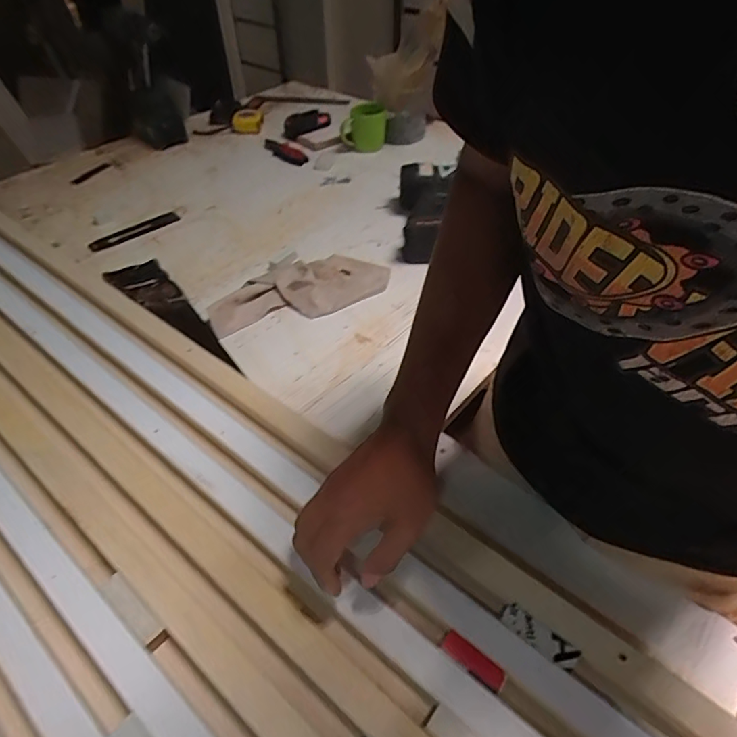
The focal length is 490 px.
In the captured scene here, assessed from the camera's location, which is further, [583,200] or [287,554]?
[287,554]

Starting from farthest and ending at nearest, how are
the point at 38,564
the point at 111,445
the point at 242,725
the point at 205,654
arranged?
the point at 111,445
the point at 38,564
the point at 205,654
the point at 242,725

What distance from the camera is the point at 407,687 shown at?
38.8cm

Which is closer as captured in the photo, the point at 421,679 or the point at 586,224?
the point at 586,224

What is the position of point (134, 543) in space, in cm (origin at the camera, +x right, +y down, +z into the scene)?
(-22.9, 17.0, 47.4)

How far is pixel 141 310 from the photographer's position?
77.5 cm

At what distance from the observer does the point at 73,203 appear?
1140 mm

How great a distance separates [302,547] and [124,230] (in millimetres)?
900

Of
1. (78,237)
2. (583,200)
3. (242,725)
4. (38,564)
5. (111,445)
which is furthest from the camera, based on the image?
(78,237)

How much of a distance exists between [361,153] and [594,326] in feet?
3.68

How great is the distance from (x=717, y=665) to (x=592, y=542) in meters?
0.14

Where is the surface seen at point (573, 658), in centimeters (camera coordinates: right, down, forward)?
(16.6, 23.5, 39.4)

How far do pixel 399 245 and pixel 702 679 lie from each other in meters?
0.76

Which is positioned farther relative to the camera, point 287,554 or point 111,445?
point 111,445

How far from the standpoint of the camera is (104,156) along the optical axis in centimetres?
131.2

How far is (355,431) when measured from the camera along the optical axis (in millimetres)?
618

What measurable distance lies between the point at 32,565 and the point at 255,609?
217 mm

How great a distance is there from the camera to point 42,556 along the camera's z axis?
0.46 metres

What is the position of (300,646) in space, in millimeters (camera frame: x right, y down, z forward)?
(-57, 232, 406)

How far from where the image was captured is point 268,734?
35.9 cm

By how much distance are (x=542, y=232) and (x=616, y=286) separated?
5.3 cm

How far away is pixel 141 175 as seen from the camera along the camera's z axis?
121.2cm

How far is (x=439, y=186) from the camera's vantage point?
37.89 inches
